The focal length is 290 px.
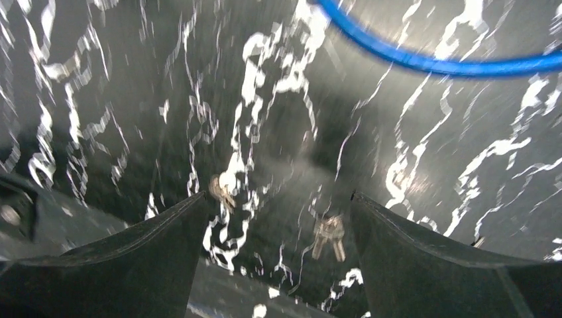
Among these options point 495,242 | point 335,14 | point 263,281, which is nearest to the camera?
point 335,14

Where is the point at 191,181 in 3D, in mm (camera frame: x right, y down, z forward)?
(-85, 19, 270)

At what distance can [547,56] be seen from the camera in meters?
0.179

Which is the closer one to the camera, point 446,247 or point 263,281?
point 446,247

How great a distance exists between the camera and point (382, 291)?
0.340ft

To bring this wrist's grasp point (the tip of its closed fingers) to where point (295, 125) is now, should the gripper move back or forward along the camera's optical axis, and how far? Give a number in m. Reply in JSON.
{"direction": "forward", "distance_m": 0.084}

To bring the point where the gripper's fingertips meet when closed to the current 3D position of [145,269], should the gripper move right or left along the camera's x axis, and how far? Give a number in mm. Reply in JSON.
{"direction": "left", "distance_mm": 37}

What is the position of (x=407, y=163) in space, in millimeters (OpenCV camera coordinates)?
(99, 2, 224)

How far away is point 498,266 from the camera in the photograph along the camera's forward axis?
0.049m

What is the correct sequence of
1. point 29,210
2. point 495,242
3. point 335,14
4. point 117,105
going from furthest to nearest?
1. point 29,210
2. point 117,105
3. point 495,242
4. point 335,14

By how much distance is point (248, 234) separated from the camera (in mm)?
273

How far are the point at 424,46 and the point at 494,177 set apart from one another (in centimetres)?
11.0

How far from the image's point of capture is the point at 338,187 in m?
0.241

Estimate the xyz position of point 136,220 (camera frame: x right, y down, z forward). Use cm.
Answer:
(-15.0, 6.1, 29.7)

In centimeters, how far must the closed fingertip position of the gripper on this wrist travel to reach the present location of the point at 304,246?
13.1

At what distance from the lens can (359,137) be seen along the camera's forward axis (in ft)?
0.740

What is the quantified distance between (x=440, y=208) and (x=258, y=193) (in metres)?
0.151

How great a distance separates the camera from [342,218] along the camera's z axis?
0.812ft

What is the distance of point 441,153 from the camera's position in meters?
0.216

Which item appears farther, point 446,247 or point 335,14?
point 335,14

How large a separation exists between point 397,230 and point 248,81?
0.576ft

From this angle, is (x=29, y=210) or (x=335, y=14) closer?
(x=335, y=14)

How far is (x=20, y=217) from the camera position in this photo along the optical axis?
329 mm

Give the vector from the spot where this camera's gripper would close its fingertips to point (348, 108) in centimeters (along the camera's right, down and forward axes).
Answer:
(5.4, -6.0, 7.2)

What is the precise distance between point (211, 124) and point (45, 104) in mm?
176

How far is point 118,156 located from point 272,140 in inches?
6.19

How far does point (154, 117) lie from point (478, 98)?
26.0 centimetres
